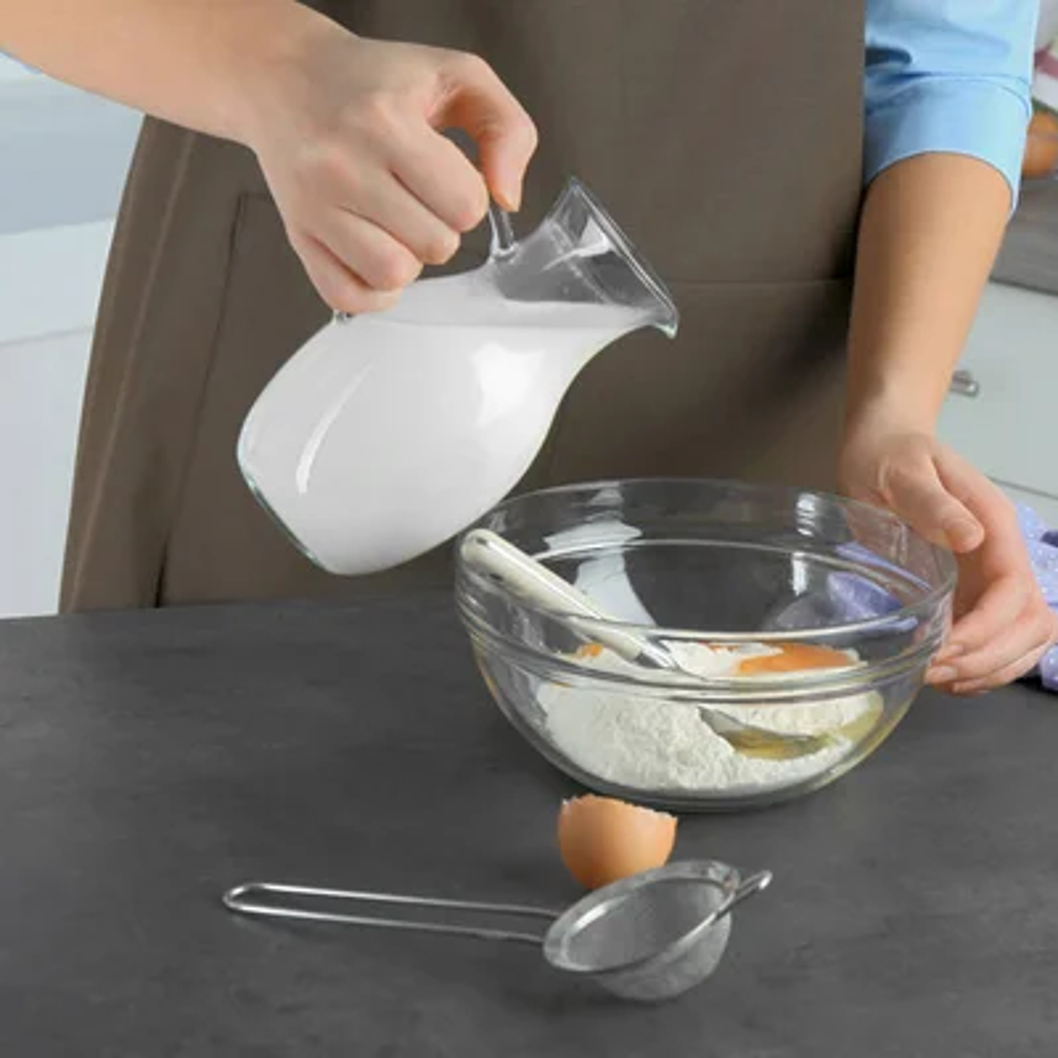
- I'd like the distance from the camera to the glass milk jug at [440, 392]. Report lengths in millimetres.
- The distance between the lens and the glass milk jug at [440, 392] is 1446 millimetres.
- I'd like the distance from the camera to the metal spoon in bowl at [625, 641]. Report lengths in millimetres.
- The distance between the lens and the metal spoon in bowl at [625, 641] is 1419 millimetres.
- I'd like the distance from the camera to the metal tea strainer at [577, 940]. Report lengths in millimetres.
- The distance between the lens and the metal tea strainer at [577, 940] is 1311 millimetres.
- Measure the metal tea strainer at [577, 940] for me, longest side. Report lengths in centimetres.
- A ruler laid along the metal tea strainer at [577, 940] would read about 18.6 centimetres.
